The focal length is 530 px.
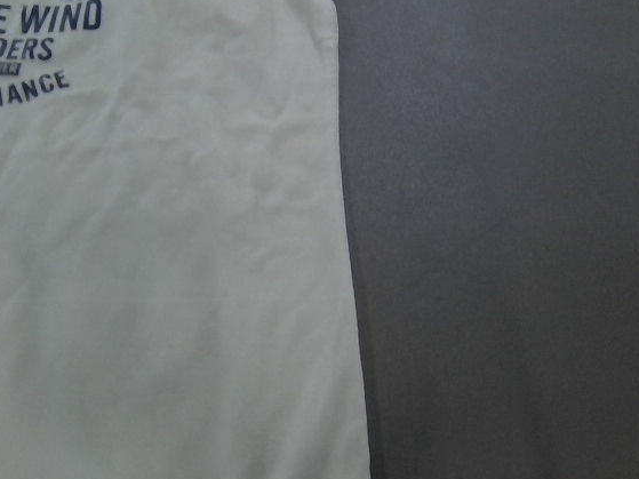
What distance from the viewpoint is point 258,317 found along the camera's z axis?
7.97 inches

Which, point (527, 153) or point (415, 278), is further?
point (527, 153)

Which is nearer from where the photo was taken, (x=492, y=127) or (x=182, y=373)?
(x=182, y=373)

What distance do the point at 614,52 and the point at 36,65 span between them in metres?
0.272

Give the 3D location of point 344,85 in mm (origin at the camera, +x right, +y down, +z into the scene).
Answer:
(12, -71, 246)

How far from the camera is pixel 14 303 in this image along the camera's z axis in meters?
0.197

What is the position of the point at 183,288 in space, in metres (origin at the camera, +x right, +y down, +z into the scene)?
(-0.053, 0.019, 0.204)

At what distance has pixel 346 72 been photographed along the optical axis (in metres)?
0.249

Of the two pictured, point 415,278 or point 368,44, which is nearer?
point 415,278

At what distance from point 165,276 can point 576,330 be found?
163 mm

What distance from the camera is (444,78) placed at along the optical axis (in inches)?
9.84

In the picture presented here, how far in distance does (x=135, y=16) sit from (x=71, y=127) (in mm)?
64

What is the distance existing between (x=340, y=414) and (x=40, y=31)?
0.219m

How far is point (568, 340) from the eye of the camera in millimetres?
208

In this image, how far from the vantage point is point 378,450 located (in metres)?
0.190

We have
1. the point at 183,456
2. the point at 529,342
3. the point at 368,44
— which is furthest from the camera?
the point at 368,44

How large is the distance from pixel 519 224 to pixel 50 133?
20.4cm

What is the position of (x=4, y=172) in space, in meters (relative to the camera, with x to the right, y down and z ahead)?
(-0.133, -0.028, 0.219)

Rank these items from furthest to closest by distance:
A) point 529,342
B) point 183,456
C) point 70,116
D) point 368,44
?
point 368,44
point 70,116
point 529,342
point 183,456

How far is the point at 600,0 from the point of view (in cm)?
27.1

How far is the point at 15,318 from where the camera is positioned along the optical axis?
0.640 feet

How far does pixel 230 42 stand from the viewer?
0.814ft

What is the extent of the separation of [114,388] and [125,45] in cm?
15.4
